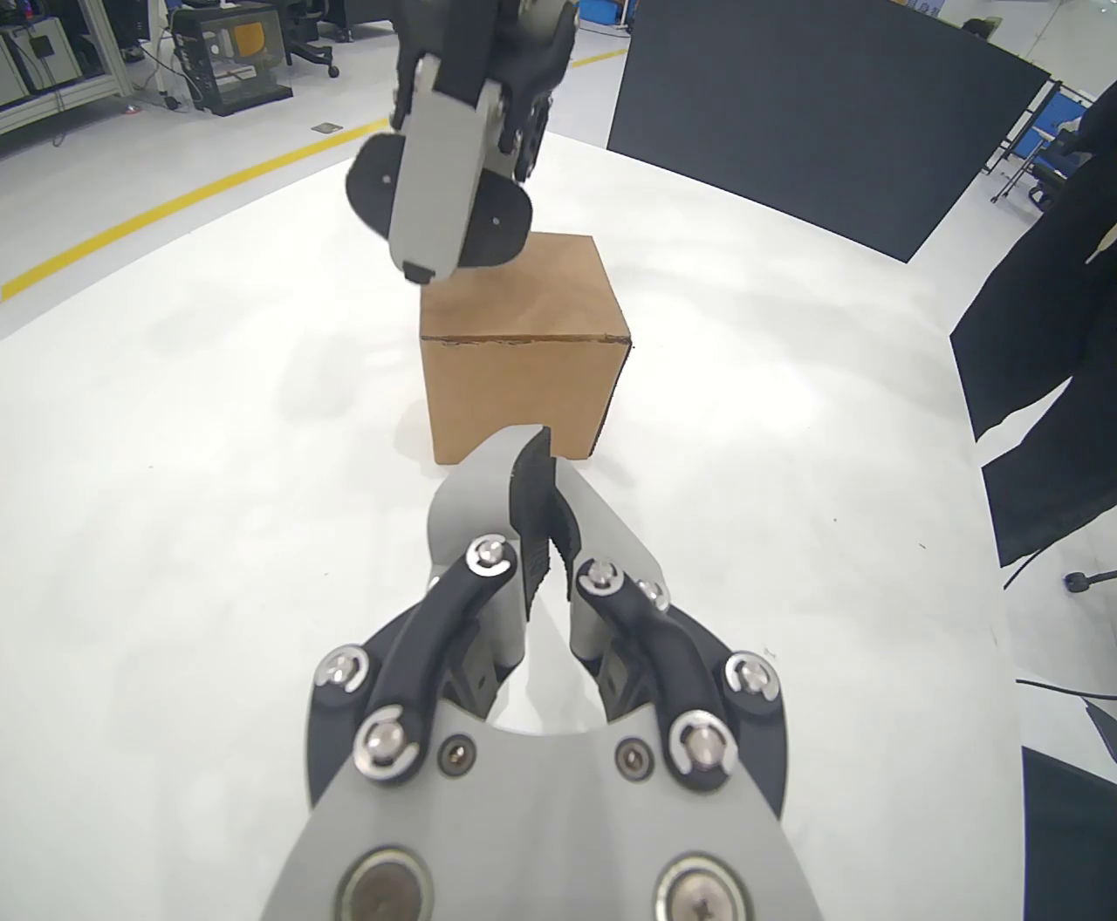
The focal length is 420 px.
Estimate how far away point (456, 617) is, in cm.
7.7
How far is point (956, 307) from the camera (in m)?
1.954
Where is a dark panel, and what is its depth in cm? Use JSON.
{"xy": [812, 114], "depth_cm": 76.3}
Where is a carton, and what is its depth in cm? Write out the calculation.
Location: (524, 349)
Opposite edges: (421, 350), (631, 343)
Size in pixels = sqrt((631 - 421)^2 + (350 - 343)^2) = 210 px
True size: about 8.2 cm
Depth = focal length * true size / size in pixels = 420 * 8.2 / 210 = 16.4 cm
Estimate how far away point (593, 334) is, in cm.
16.3
